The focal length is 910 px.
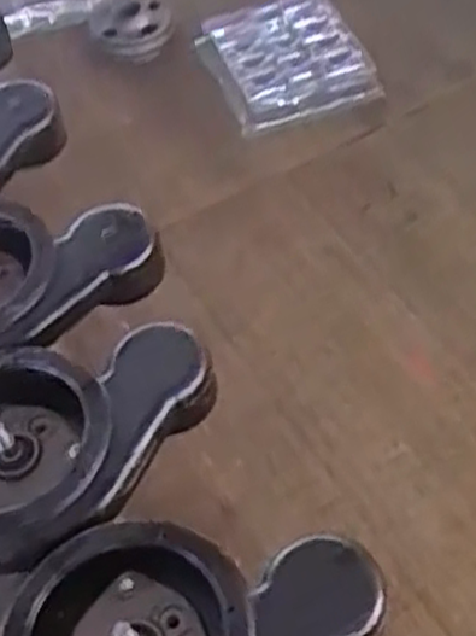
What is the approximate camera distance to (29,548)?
43.4 centimetres

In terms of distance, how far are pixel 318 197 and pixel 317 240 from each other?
48 millimetres

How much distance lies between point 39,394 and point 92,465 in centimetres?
8.2

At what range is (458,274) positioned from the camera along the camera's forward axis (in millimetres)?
751

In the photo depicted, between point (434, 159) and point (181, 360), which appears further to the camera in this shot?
point (434, 159)

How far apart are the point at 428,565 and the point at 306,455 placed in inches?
4.79

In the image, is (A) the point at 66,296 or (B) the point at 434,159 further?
(B) the point at 434,159

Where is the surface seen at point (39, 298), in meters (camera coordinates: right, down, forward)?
(-0.113, -0.011, 0.526)

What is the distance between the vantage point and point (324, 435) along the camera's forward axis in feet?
2.210

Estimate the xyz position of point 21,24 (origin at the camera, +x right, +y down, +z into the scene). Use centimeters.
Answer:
(-24.6, -33.2, 106.7)

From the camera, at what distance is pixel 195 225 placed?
831 mm

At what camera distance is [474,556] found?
1.932 ft

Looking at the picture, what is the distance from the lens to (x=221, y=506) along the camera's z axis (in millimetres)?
641

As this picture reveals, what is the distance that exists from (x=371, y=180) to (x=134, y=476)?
1.524 ft

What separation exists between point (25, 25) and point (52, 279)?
629 mm

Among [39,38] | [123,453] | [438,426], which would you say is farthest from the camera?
[39,38]

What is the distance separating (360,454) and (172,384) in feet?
0.762

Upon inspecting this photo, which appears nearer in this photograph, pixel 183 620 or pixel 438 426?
pixel 183 620

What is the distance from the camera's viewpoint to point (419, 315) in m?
0.732

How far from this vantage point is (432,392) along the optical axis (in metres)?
0.676

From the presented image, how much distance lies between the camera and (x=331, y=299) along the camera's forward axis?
0.748 m

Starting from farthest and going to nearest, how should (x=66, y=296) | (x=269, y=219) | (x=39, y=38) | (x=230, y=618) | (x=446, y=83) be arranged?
1. (x=39, y=38)
2. (x=446, y=83)
3. (x=269, y=219)
4. (x=66, y=296)
5. (x=230, y=618)

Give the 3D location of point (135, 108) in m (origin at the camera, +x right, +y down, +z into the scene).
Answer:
(-0.108, -0.222, 0.987)
